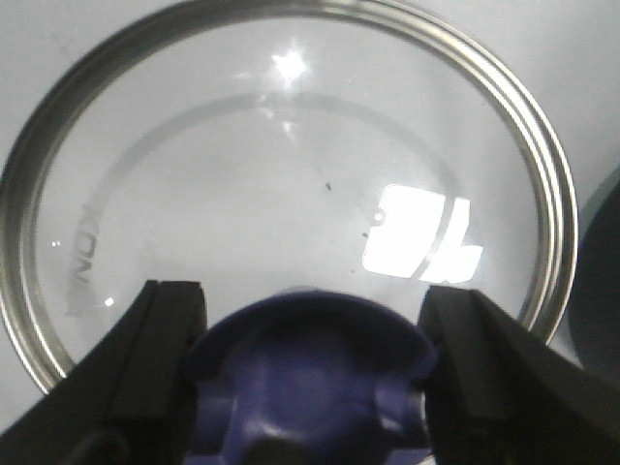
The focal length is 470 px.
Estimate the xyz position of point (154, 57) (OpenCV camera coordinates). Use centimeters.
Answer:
(-5.3, -5.2, 16.1)

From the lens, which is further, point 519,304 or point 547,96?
point 519,304

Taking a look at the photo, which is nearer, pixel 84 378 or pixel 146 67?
pixel 84 378

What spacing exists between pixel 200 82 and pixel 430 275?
121mm

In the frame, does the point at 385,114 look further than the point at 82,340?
No

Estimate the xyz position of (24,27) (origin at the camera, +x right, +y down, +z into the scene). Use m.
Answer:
(-0.092, -0.059, 0.154)

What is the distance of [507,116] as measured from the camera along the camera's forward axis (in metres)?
0.130

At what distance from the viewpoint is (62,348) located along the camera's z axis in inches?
5.59

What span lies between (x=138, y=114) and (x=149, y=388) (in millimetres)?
115

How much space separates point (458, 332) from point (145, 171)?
0.127 meters

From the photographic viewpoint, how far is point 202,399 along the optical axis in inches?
3.53

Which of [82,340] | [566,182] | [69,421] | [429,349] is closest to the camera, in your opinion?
[69,421]

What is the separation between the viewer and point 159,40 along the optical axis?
137mm

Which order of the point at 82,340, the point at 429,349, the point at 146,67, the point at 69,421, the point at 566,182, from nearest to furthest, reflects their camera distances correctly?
the point at 69,421 → the point at 429,349 → the point at 566,182 → the point at 146,67 → the point at 82,340

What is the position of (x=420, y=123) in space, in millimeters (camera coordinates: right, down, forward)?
(41, -33, 179)

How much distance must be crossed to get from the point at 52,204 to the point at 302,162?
9.3cm

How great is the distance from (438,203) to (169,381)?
0.138 m

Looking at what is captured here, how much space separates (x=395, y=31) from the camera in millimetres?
131

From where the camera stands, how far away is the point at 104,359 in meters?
0.081

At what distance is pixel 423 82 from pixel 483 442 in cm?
12.8

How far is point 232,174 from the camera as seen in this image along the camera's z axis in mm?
179

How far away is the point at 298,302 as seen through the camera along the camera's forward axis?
0.086m

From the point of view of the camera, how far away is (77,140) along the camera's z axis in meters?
0.169
